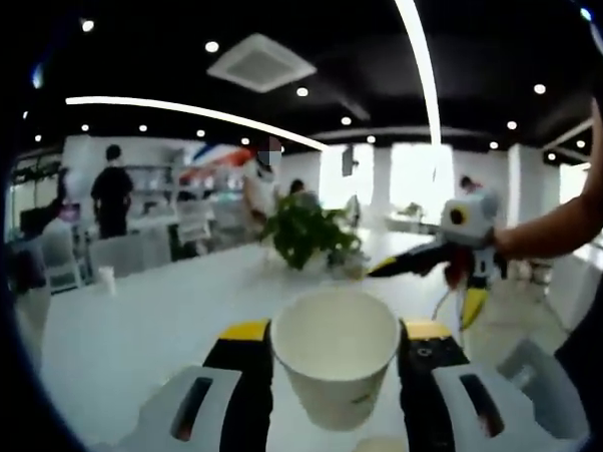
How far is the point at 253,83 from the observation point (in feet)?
7.131

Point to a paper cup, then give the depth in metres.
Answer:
(336, 355), 0.088 metres

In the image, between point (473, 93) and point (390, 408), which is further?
point (473, 93)

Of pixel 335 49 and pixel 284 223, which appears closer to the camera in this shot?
pixel 284 223

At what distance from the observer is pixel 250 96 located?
3.371m

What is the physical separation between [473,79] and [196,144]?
229.35 inches

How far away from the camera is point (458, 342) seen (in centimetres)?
35.5

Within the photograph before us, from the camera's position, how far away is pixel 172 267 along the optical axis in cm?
89.6

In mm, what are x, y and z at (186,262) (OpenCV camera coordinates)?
(-601, 181, 984)

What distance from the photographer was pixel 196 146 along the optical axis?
4720mm

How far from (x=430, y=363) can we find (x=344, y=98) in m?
4.059

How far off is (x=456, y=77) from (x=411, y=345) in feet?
11.102

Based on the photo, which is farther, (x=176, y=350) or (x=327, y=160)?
(x=327, y=160)

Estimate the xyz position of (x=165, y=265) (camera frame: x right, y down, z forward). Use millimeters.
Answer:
(-691, 188, 905)

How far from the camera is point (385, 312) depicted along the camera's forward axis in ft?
0.319

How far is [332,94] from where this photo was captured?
3.210 m

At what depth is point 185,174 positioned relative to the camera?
456.6 cm

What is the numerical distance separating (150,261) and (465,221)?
1.175 metres

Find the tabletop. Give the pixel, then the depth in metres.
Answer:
(157, 325), 0.445 metres
